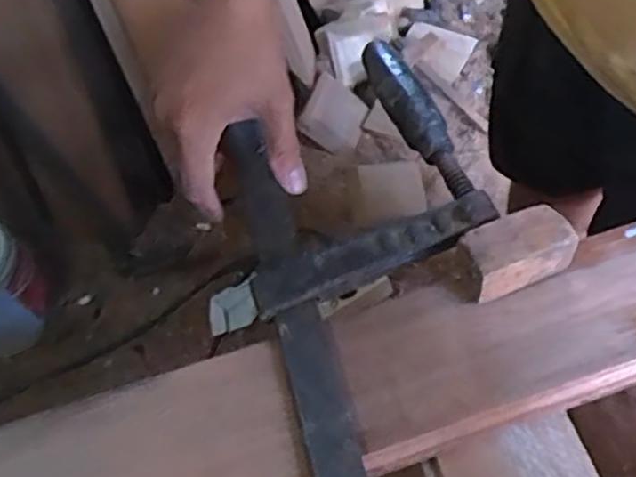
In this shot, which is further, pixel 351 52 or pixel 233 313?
pixel 351 52

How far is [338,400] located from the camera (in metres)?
0.401

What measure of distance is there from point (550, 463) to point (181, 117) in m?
0.320

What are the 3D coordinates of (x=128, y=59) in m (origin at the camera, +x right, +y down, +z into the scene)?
(-0.315, -0.298, 1.135)

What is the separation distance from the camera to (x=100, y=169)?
130.1 cm

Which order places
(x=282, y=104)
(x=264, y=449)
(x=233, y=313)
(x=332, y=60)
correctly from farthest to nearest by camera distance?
(x=332, y=60)
(x=233, y=313)
(x=282, y=104)
(x=264, y=449)

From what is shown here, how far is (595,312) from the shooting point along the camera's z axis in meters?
0.427

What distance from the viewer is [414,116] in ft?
1.574

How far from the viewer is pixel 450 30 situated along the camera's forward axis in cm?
146.7

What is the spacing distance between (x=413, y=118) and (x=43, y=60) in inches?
36.54

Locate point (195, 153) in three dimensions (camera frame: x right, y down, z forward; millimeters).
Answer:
(-80, -55, 442)

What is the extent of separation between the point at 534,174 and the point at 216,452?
56.4 cm

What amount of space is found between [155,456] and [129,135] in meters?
1.036

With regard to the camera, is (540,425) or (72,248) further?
(72,248)

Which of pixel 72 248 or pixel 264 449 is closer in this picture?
pixel 264 449

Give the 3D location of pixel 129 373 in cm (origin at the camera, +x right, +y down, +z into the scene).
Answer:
(-34.5, 24.7, 124.3)

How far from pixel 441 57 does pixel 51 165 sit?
31.53 inches

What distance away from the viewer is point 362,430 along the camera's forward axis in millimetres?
403

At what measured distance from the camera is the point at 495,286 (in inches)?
16.26

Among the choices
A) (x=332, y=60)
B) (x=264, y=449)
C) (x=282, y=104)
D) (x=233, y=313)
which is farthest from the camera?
(x=332, y=60)

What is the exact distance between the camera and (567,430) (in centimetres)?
42.7

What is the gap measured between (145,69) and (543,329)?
927 mm

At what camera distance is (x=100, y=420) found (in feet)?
1.363
